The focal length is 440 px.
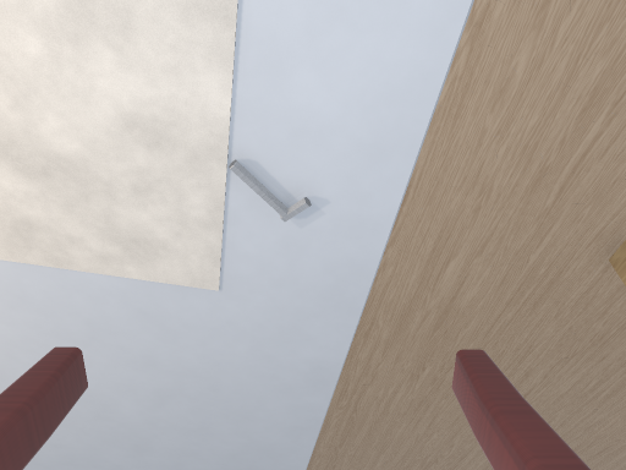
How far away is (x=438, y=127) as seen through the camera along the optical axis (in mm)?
1016

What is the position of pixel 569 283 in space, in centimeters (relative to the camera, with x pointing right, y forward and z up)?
(79.0, 135.3, -14.9)

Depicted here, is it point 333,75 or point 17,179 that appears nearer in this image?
point 333,75

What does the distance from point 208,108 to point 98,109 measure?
0.079 metres

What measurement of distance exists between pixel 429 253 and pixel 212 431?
83.3cm

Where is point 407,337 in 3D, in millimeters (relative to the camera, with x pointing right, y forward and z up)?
(337, 1563, -364)

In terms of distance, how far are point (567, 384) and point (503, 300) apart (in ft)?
2.117

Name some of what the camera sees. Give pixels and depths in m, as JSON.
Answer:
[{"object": "hex key", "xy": [268, 195], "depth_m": 0.352}]

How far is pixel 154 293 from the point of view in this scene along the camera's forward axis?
0.449 m

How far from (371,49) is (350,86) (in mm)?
27

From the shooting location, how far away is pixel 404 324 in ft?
4.973

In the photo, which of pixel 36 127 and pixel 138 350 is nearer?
pixel 36 127

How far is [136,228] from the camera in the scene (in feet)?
1.272

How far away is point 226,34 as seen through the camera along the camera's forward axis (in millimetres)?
276

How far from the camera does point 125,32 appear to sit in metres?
0.277

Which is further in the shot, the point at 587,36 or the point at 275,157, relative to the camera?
the point at 587,36

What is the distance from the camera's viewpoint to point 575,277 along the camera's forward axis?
133.4cm

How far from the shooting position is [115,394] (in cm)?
59.3
